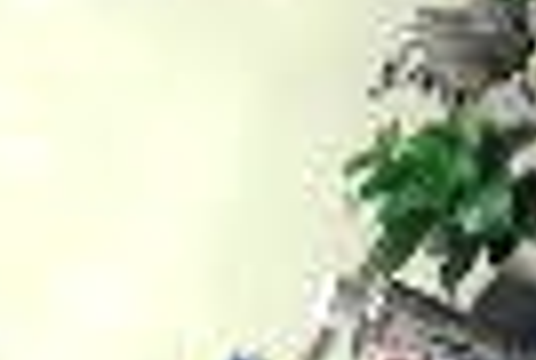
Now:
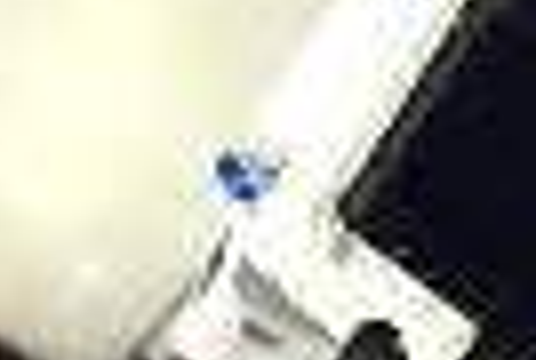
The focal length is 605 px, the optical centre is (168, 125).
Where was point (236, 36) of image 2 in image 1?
[247, 246]
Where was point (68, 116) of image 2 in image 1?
[87, 326]
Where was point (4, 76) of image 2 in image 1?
[25, 285]
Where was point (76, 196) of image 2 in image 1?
out of view
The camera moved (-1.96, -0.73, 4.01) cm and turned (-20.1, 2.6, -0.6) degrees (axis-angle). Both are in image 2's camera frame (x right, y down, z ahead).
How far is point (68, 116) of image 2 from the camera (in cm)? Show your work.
Same point in image 1: (87, 326)
Lens distortion: too large to triangulate
Depth by eye ≈ 116.4 cm
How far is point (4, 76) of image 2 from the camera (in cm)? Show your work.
Same point in image 1: (25, 285)
Lens distortion: small
With the camera's turn undone = (25, 285) rotated by (20.1, -2.6, 0.6) degrees = (-1, 68)
Disparity in y = 68 - 76 = -8 px, too small to triangulate
Depth by eye ≈ 115.7 cm
